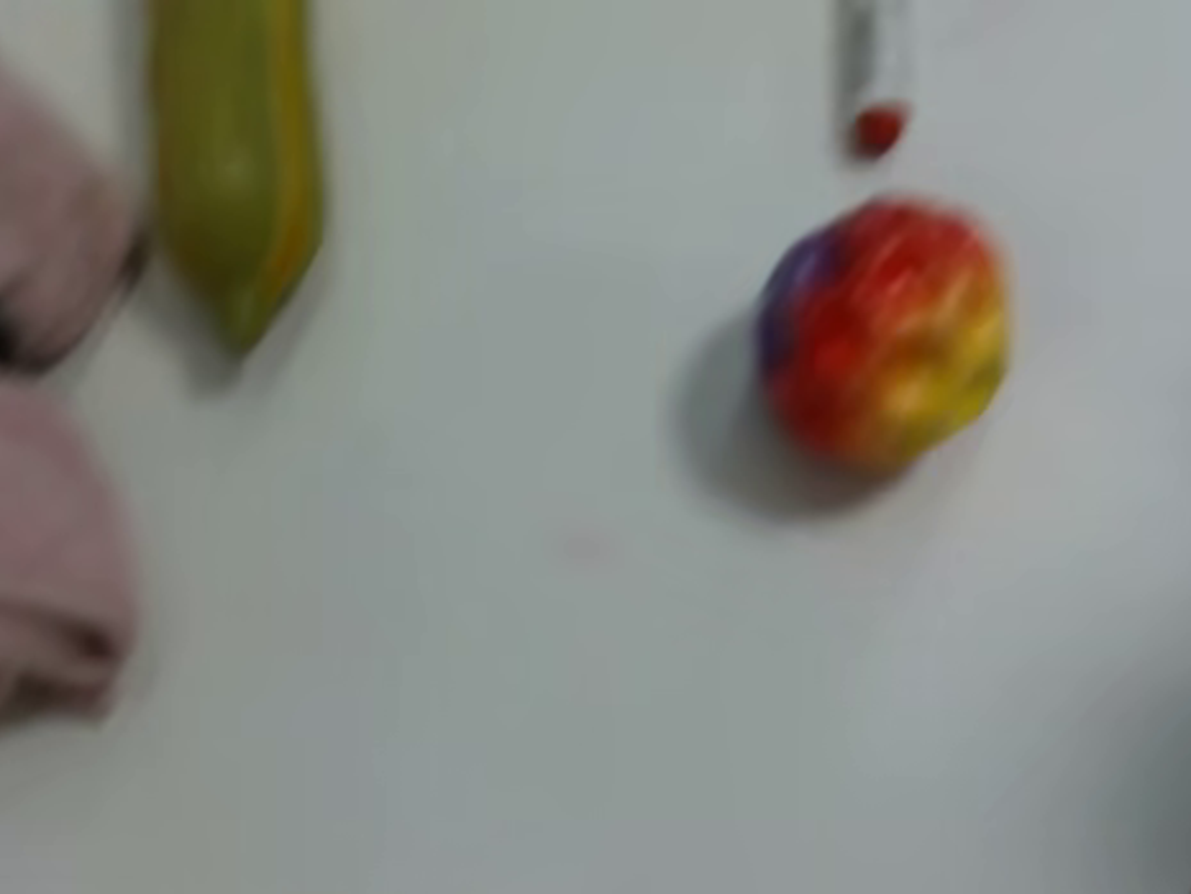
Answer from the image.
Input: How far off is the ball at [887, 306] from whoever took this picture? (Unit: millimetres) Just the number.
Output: 394
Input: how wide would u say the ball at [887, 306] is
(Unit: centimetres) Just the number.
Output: 6.8
